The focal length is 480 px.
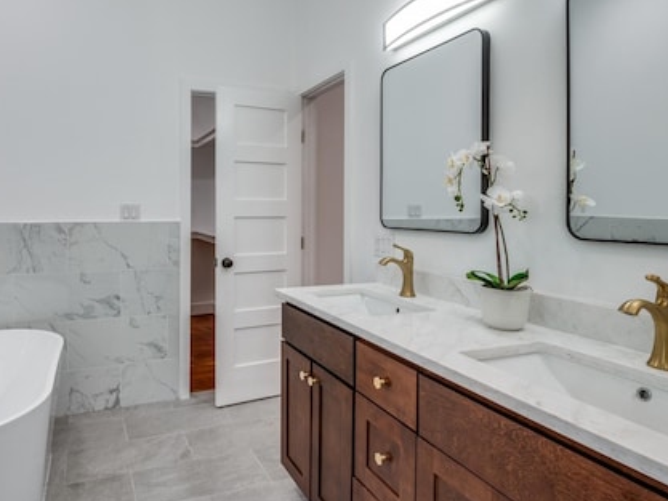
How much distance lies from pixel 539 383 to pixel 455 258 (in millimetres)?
673

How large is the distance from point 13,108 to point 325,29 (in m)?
1.95

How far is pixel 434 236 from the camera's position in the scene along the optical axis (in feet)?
6.93

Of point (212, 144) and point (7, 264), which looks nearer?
point (7, 264)

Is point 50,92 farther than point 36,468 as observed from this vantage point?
Yes

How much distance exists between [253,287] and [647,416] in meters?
2.33

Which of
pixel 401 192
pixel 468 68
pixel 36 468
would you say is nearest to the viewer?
pixel 36 468

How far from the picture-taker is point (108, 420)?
9.10ft

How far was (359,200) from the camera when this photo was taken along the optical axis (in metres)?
2.61

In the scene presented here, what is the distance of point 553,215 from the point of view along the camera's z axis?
1607 millimetres

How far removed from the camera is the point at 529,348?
4.69 ft

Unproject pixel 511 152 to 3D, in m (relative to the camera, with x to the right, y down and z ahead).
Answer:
(0.60, -0.34, 1.74)

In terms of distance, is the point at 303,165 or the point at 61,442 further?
the point at 303,165

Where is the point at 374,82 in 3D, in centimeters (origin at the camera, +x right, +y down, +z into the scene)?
(19, -86, 247)

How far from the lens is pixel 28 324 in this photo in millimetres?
2661

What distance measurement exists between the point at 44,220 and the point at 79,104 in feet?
2.44

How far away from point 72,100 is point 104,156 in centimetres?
38

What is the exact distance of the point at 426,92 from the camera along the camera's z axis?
2087mm

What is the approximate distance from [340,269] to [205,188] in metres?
2.82

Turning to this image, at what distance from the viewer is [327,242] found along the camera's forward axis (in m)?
3.87

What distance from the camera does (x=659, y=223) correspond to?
1.34 m

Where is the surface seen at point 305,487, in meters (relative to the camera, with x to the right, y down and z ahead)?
(-0.13, 0.96, 1.98)

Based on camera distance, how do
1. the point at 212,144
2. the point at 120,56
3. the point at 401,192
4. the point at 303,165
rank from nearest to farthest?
the point at 401,192
the point at 120,56
the point at 303,165
the point at 212,144
